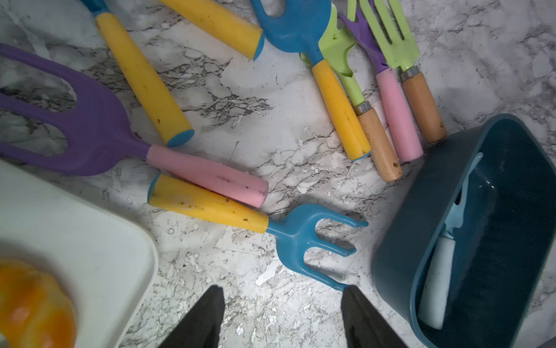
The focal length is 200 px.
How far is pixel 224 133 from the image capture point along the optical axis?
0.195 meters

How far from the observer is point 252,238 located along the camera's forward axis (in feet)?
0.659

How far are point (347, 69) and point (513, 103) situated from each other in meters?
0.308

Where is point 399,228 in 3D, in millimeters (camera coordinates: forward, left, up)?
(225, -136, -57)

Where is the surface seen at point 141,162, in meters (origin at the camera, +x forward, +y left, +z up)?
(0.176, 0.117, 0.009)

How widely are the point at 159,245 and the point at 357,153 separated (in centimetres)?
20.6

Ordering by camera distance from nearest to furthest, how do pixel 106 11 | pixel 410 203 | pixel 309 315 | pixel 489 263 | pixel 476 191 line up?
pixel 106 11 → pixel 309 315 → pixel 410 203 → pixel 489 263 → pixel 476 191

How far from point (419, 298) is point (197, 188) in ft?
0.960

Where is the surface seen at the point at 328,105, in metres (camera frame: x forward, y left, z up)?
(0.208, -0.051, 0.065)

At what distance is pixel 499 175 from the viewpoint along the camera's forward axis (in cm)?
28.3

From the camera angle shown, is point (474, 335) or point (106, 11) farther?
point (474, 335)

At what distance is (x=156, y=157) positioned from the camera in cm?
16.3

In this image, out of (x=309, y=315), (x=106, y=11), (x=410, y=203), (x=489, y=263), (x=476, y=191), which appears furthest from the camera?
(x=476, y=191)

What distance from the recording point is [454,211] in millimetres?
256

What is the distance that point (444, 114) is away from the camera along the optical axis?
0.277 metres

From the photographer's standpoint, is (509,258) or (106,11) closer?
(106,11)

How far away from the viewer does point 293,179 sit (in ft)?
0.700

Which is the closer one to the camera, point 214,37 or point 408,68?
point 214,37

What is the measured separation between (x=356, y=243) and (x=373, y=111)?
0.137m

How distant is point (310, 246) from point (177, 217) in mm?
131

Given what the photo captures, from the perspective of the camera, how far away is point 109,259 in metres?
0.167

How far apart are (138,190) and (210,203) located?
0.064 m

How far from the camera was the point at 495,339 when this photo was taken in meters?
0.220
